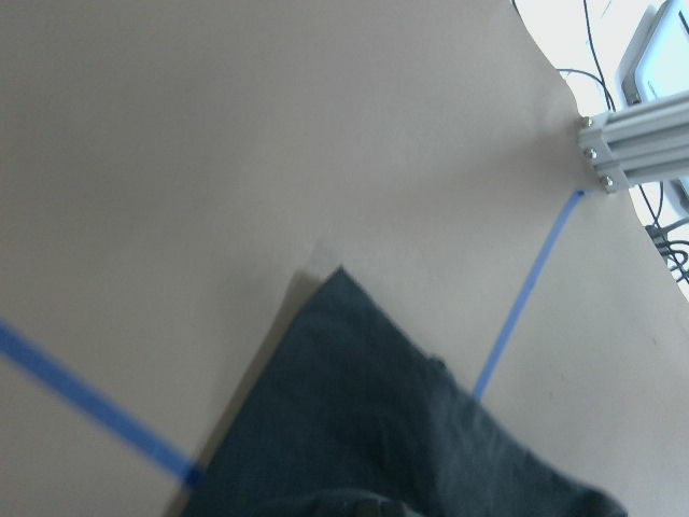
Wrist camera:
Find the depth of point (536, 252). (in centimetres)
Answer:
40.2 cm from the camera.
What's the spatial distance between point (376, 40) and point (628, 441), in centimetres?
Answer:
approx 40.9 cm
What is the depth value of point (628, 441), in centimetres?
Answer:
45.4 cm.
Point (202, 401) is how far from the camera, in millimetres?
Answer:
247 mm, roughly.
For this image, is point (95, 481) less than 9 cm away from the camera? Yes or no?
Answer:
No.
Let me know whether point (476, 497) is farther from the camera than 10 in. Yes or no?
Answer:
Yes.
